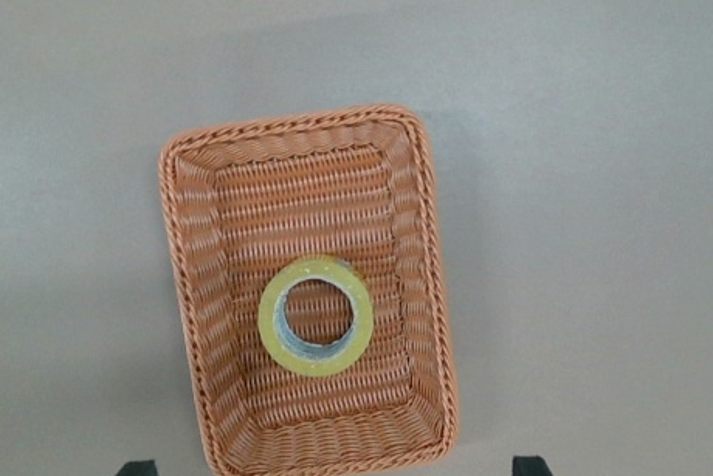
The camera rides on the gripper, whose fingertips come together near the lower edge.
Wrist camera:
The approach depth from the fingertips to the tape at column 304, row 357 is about 0.41 meters.
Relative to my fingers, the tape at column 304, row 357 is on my left.
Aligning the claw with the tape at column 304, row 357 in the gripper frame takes 0.05 meters to the left and 0.09 meters down.
